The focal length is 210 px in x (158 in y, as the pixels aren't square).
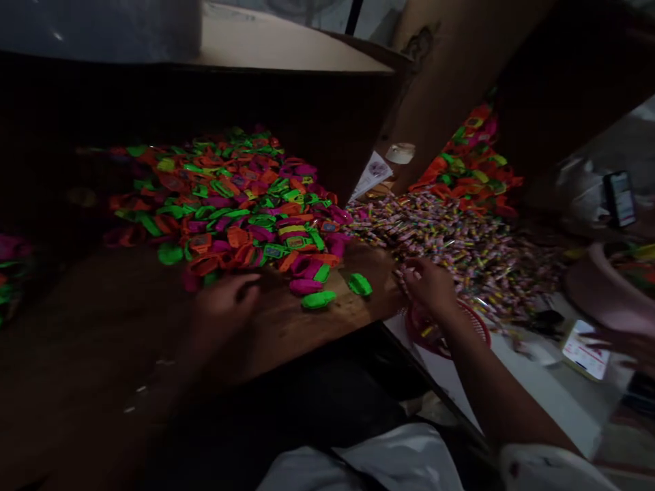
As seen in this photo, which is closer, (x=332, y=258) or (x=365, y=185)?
(x=332, y=258)

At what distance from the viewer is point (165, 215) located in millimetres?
416

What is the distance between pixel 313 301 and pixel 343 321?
0.07m

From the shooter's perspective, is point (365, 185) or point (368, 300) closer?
point (368, 300)

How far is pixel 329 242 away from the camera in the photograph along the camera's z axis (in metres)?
0.50

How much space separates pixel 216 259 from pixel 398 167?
574 millimetres

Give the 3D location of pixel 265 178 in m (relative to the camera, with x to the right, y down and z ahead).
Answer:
(-0.157, -0.222, 0.528)

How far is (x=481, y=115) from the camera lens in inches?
29.43

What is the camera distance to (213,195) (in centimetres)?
51.9

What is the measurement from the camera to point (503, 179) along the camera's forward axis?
752 mm

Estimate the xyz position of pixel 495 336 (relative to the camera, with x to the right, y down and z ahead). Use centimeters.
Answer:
(32.9, 24.0, 44.5)

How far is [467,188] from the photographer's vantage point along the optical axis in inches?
24.40

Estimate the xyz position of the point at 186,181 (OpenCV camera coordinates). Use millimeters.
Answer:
(-316, -190, 459)

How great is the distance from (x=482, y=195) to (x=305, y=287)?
67.3 cm

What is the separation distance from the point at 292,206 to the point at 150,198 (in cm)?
29.8

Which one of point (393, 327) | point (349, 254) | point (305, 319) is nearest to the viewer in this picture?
point (305, 319)

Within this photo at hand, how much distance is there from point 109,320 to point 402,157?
745 millimetres

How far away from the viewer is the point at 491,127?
778 mm

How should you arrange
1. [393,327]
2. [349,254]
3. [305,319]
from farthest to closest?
1. [349,254]
2. [393,327]
3. [305,319]

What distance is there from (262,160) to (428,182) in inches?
18.12

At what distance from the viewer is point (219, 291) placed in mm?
251

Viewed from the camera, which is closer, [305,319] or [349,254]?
[305,319]

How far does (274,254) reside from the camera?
0.42m
